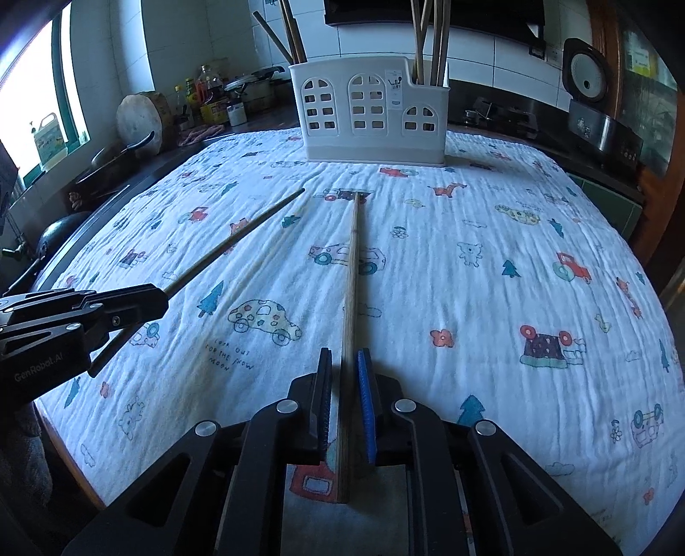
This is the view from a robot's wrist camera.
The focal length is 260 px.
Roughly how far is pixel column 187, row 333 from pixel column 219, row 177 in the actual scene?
28.9 centimetres
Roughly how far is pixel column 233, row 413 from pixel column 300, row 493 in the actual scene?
5.1 centimetres
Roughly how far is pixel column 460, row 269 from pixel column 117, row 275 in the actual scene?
32.2 centimetres
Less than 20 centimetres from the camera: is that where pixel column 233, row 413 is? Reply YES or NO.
YES
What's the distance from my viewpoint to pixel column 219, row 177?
34.1 centimetres
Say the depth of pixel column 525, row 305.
14.0 centimetres
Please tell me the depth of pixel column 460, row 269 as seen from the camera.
16.5 centimetres
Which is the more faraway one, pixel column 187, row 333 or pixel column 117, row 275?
pixel column 117, row 275
